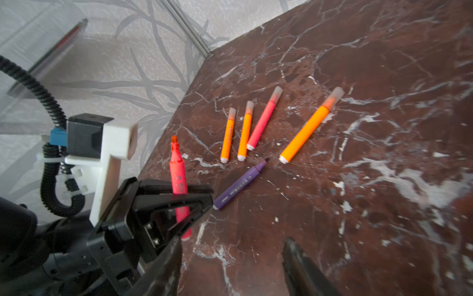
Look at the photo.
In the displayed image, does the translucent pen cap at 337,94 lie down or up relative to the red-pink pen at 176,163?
up
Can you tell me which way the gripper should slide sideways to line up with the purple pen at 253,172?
right
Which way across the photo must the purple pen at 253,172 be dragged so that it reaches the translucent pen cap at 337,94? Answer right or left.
right
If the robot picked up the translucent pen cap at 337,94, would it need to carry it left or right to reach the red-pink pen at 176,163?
left
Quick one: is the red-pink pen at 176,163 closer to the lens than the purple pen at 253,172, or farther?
closer
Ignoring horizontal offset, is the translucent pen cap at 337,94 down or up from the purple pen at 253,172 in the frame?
up
